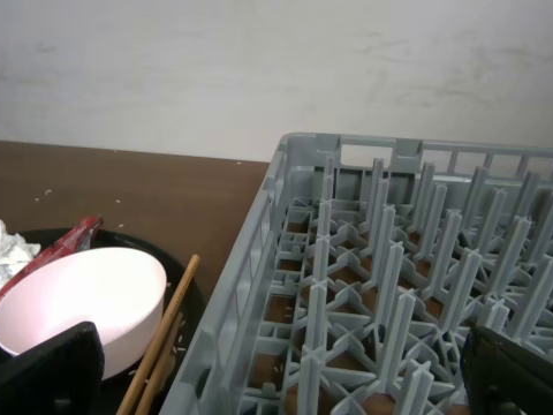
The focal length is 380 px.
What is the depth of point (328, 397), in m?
0.255
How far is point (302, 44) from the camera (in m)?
0.552
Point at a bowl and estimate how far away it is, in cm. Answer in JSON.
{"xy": [84, 301], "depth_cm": 31.9}
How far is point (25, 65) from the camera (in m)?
0.649
